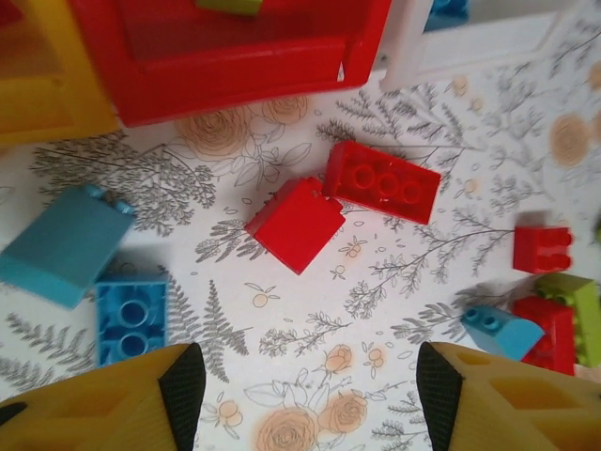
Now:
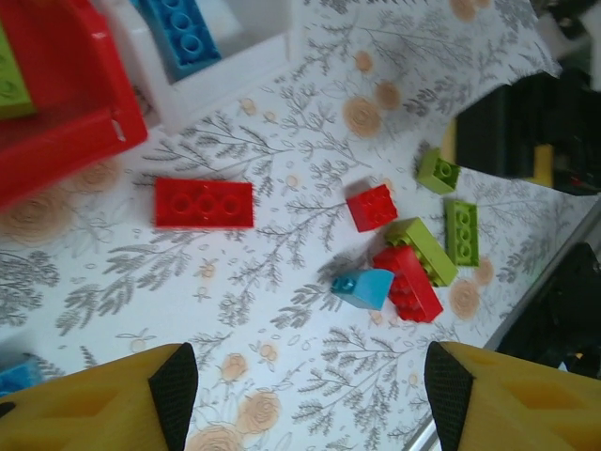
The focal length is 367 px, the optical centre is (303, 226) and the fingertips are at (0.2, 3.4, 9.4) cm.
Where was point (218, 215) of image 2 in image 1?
[394, 199]
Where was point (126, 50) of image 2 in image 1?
out of view
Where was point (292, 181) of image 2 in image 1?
[470, 187]
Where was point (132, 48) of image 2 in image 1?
out of view
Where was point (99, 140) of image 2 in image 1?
[318, 70]
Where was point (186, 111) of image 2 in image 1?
[416, 70]
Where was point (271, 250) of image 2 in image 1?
[421, 253]
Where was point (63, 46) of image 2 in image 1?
out of view
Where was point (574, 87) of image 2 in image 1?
out of view
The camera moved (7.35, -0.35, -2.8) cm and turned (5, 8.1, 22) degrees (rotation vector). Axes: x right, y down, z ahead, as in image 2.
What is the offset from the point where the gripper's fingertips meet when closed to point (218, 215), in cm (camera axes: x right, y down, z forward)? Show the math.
In image 1: (394, 199)
Lens distortion: small
With the camera's turn undone = (394, 199) rotated by (-5, -8.1, -22) degrees = (331, 209)
Shift in x = 331 - 218 = 113 px
Pixels from centre = 331 - 303 = 28 px
Depth = (focal length * move right - pixels from centre * move ahead) / shift = (367 * 7.35 - 28 * (-2.8)) / 113 = (2697.45 - (-78.4)) / 113 = 2775.85 / 113 = 24.6 cm
Right of the camera = (x - centre x) * depth / focal length = (218 - 303) * 24.6 / 367 = -5.7 cm
Down from the camera = (y - centre y) * depth / focal length = (215 - 226) * 24.6 / 367 = -0.7 cm
Offset = (right, down, depth) - fingertips = (-5.7, -0.7, 24.6) - (0.2, 3.4, 9.4) = (-5.9, -4.1, 15.2) cm
Would closing now pinch that exact spot? no
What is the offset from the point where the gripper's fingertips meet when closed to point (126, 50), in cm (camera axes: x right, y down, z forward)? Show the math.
In image 1: out of view, so can't triangulate
Estimated depth ≈ 18.8 cm
Right of the camera ≈ -9.2 cm
Down from the camera ≈ -9.1 cm
Offset = (right, down, depth) - fingertips = (-9.2, -9.1, 18.8) - (0.2, 3.4, 9.4) = (-9.4, -12.5, 9.4) cm
Would closing now pinch that exact spot? no
